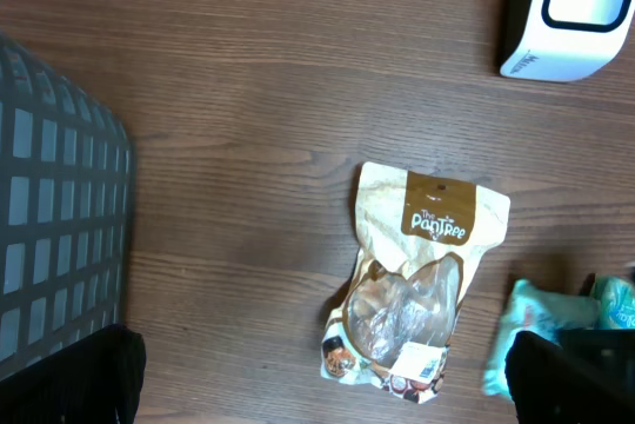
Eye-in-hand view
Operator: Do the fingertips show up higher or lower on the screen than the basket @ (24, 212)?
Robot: lower
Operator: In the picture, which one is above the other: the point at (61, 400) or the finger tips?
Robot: the finger tips
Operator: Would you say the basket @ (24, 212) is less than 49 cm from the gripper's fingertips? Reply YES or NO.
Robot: YES
